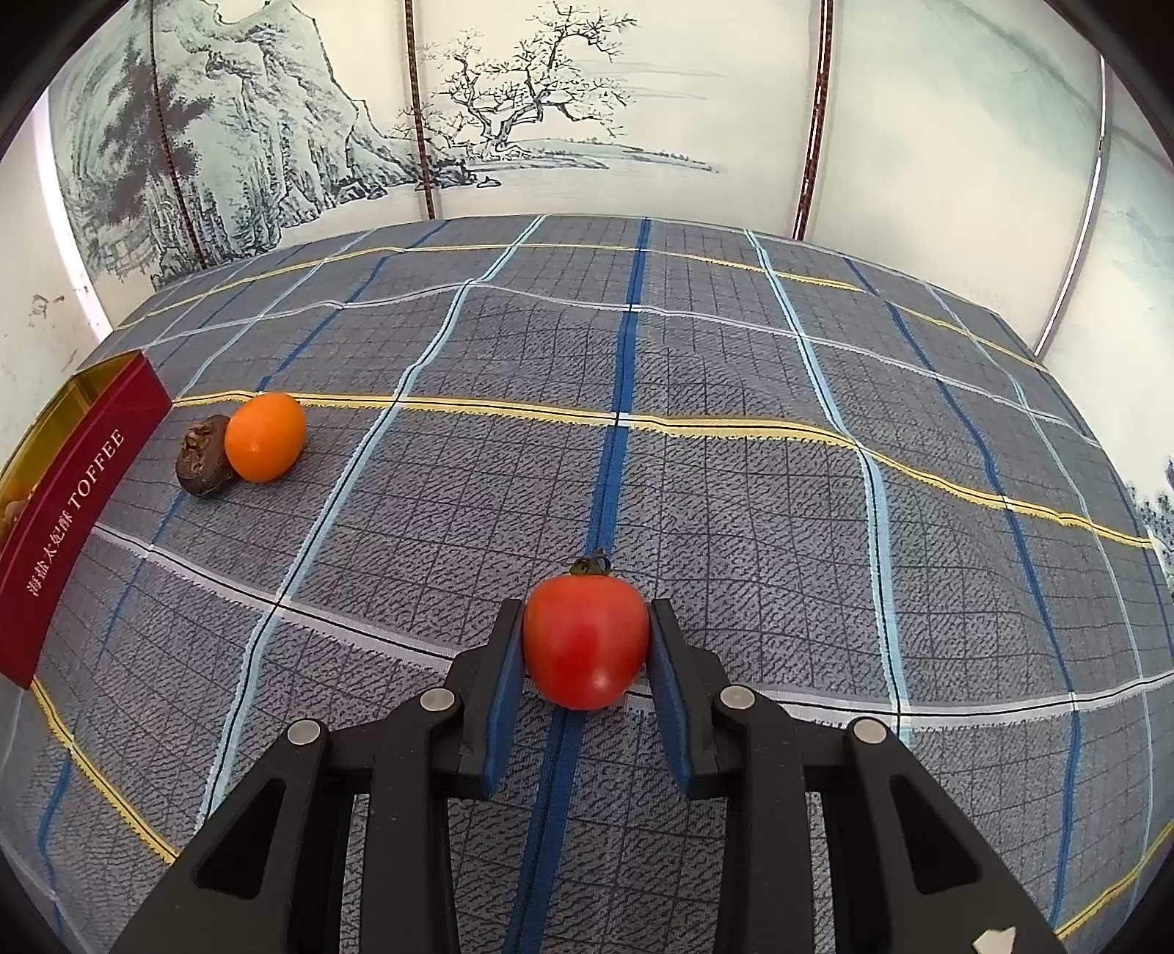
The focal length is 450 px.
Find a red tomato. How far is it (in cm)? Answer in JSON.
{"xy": [585, 639], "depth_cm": 9.7}
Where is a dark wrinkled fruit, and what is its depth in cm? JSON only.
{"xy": [204, 464], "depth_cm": 14.9}
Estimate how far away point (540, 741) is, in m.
0.106
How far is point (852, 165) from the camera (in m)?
0.354
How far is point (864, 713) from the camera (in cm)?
10.4
